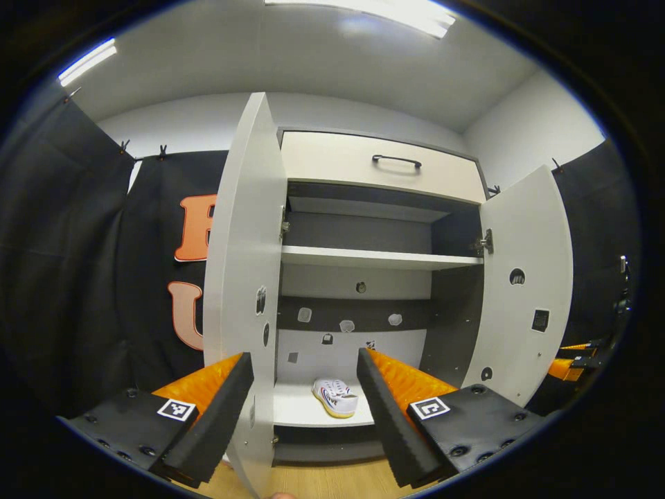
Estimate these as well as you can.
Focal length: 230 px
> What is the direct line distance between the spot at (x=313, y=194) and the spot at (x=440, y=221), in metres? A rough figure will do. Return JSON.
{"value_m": 0.45}
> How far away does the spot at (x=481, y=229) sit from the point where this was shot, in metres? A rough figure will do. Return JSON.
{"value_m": 0.48}
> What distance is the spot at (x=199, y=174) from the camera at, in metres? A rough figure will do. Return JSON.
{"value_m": 0.79}
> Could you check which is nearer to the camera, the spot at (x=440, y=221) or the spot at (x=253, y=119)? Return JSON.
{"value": "spot at (x=253, y=119)"}
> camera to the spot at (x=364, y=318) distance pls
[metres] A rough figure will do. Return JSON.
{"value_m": 0.68}
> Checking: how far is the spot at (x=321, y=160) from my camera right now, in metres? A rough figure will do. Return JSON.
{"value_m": 0.45}
